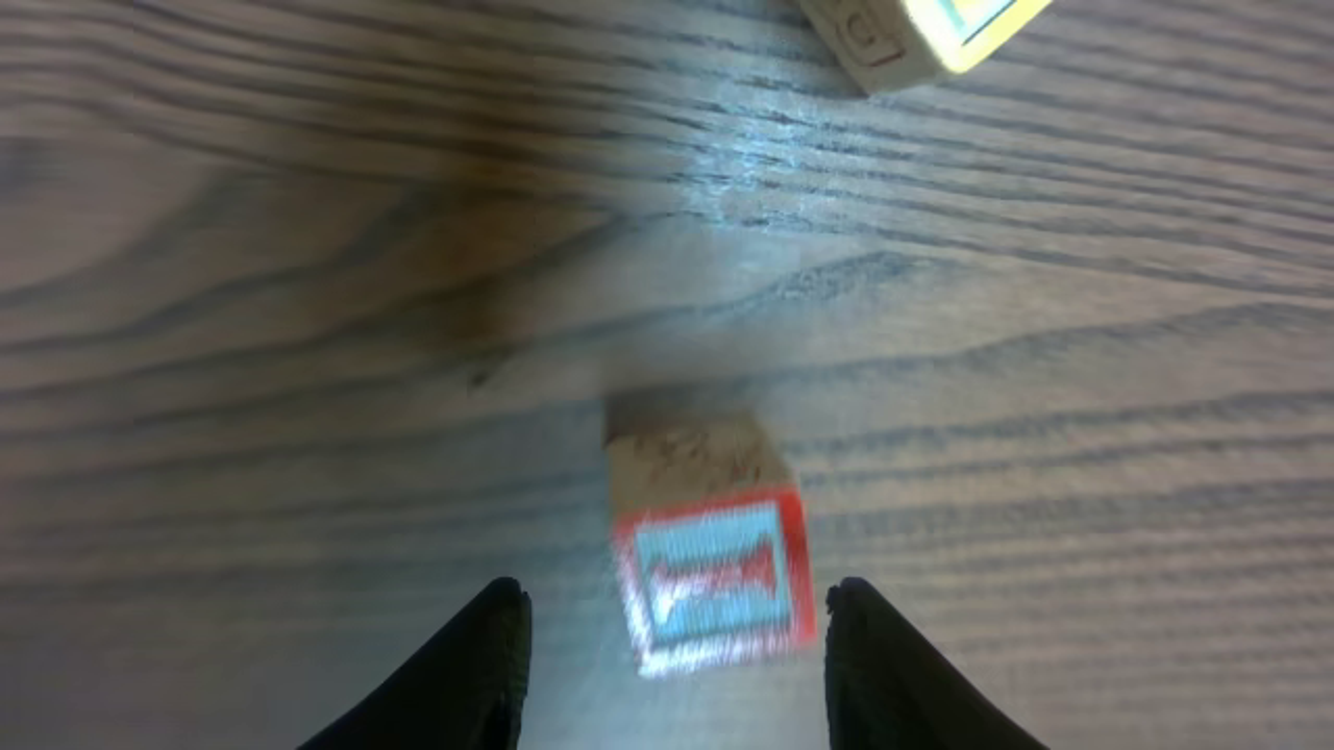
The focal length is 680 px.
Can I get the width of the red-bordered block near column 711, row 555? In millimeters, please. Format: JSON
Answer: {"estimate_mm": 28}
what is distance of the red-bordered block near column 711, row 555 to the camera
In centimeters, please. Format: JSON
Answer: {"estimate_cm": 10.1}
